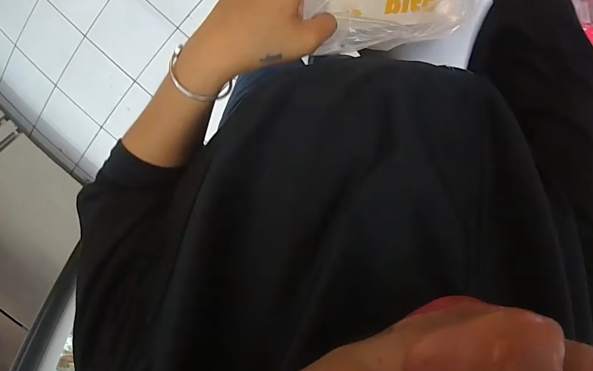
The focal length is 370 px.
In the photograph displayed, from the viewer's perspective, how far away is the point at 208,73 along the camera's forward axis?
248 millimetres

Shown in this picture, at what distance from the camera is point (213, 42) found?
0.790 feet

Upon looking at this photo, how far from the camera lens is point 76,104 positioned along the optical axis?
1.42m

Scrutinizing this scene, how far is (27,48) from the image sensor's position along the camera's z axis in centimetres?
127.7

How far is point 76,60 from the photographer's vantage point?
1.33 metres

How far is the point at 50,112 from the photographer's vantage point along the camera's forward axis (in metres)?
1.45

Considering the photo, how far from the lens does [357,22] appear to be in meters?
0.32

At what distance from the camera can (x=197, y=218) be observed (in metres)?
0.20
